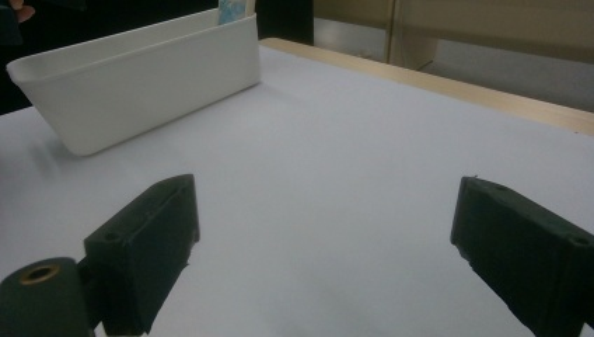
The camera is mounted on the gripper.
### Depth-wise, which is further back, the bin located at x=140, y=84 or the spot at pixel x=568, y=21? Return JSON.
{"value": "spot at pixel x=568, y=21"}

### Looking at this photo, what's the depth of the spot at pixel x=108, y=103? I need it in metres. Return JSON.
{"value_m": 0.330}

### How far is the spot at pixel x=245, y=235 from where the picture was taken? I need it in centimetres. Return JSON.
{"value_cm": 23.9}

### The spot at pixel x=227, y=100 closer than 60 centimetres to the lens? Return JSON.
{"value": true}

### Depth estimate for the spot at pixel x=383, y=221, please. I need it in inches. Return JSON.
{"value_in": 9.4}

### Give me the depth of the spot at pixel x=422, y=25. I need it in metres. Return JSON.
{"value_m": 1.585}

